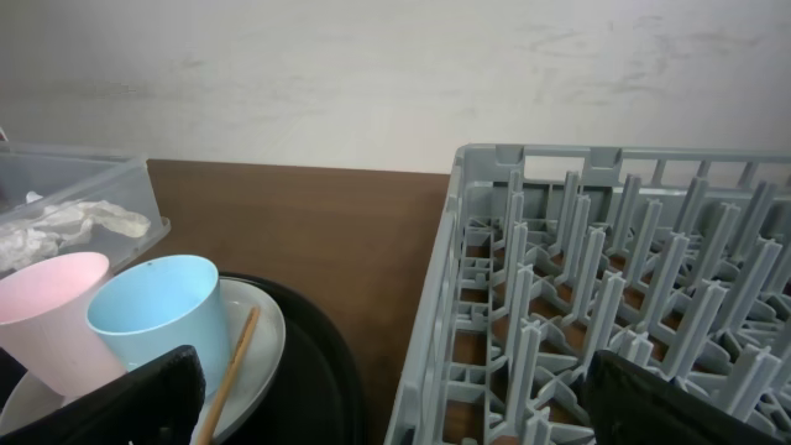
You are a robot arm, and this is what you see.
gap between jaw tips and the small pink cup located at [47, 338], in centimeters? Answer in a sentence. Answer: The small pink cup located at [47, 338] lies roughly 26.5 cm from the fingertips.
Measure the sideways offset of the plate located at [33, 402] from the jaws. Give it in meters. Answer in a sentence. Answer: With respect to the gripper tips, the lateral displacement of the plate located at [33, 402] is 0.246 m left.
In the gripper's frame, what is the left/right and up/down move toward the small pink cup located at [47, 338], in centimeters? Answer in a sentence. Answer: The sideways and vertical offset from the gripper's axis to the small pink cup located at [47, 338] is 21.5 cm left and 9.7 cm down.
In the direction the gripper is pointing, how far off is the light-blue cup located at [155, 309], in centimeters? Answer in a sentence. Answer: The fingertips would come level with the light-blue cup located at [155, 309] after a forward move of 15.5 cm.
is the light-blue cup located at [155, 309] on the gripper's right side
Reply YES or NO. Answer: NO
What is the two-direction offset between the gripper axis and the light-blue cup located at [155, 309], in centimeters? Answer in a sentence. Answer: Aligning the claw with the light-blue cup located at [155, 309] in the gripper frame takes 16.7 cm left and 10.1 cm down.
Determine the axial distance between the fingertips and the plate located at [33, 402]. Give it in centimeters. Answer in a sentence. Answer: Looking down the gripper's axis, the fingertips are behind the plate located at [33, 402] by 12.3 cm.
